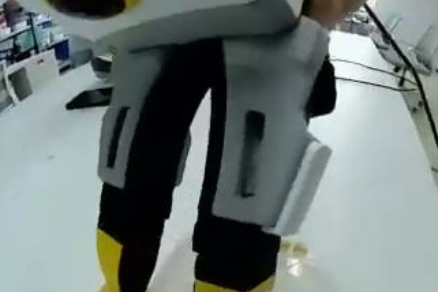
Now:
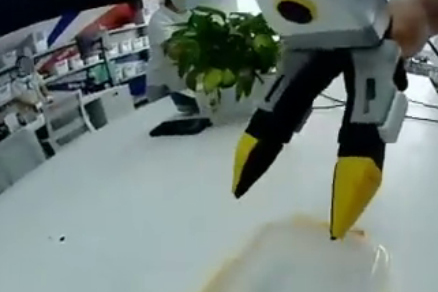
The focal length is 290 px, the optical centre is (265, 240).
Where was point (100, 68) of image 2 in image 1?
[26, 35]
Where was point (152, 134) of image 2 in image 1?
[68, 107]
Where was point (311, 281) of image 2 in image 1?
out of view
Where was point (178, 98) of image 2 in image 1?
[97, 65]
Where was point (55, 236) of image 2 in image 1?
out of view
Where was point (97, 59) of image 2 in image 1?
[24, 25]
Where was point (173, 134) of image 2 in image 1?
[89, 106]
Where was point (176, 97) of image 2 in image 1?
[96, 63]
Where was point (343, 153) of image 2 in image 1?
moved
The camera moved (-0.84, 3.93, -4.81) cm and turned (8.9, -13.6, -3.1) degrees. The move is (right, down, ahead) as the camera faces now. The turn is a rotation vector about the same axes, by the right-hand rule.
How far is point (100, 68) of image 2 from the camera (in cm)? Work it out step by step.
In image 1: (26, 35)
Lens distortion: too large to triangulate
Depth by eye ≈ 326.3 cm
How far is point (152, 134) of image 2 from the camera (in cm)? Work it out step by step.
In image 1: (68, 107)
Lens distortion: too large to triangulate
Depth by eye ≈ 70.1 cm
